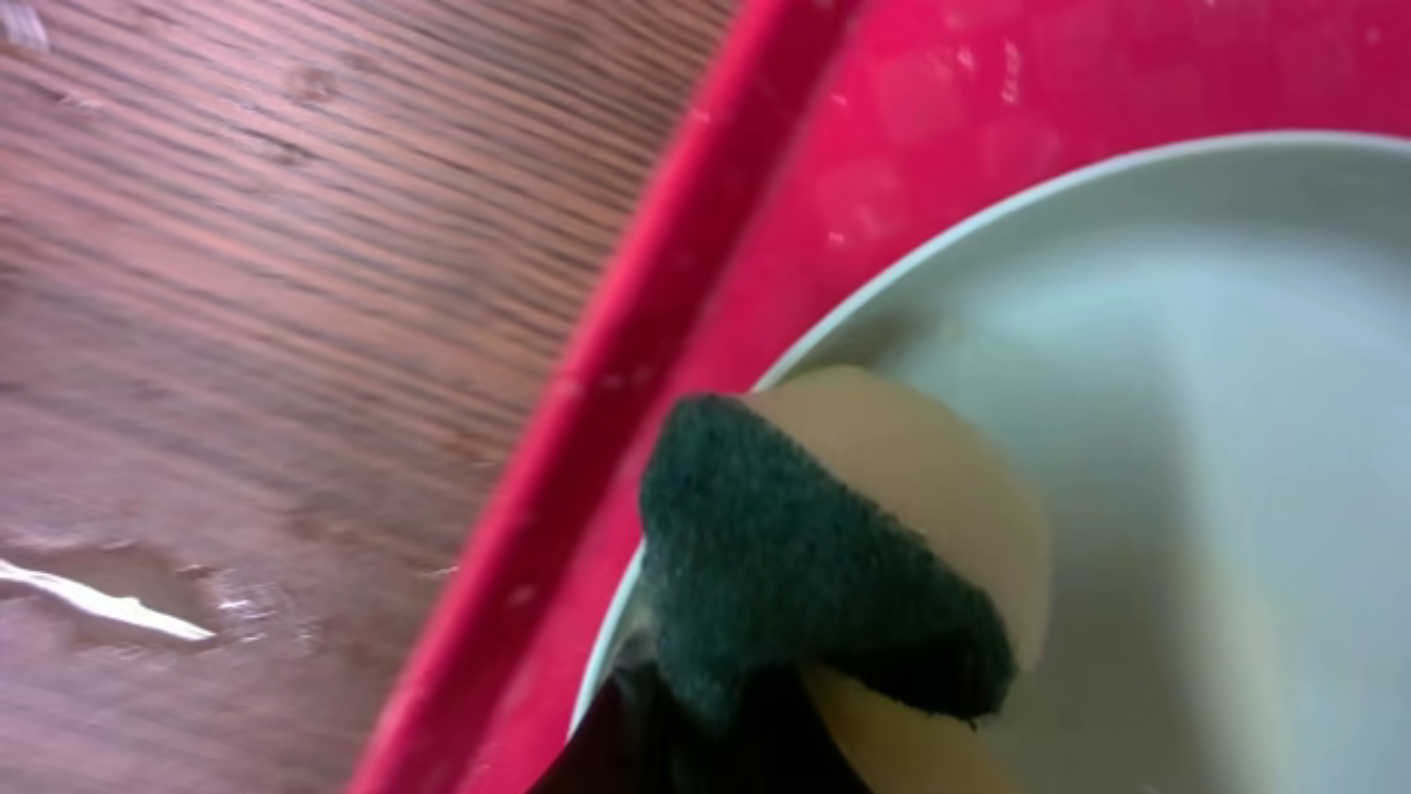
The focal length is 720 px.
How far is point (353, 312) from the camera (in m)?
0.101
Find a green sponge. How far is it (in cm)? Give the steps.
Position in the image: (790, 576)
Edges: (705, 727), (877, 505)
Apparent size = sqrt((877 - 705)^2 + (727 - 505)^2) = 281 px
Real size ≈ 3.0 cm
Distance from the camera = focal length * real size / apparent size = 720 * 3.0 / 281 = 7.7 cm
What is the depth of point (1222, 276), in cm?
10.7
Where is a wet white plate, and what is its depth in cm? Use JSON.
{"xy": [1154, 318], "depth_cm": 10.7}
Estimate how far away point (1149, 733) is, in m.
0.115
